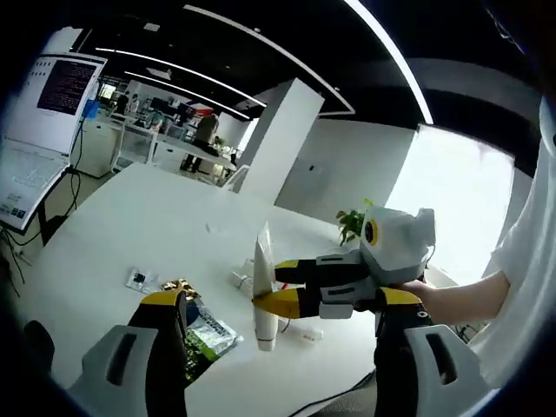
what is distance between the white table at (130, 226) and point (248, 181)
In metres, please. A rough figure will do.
2.68 metres.
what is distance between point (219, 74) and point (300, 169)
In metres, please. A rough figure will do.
3.42 metres.
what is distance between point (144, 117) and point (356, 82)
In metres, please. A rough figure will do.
5.23 metres.
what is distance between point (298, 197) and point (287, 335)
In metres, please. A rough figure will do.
3.52 metres.
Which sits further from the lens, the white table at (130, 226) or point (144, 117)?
Point (144, 117).
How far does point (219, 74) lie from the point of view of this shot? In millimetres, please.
3722 millimetres.
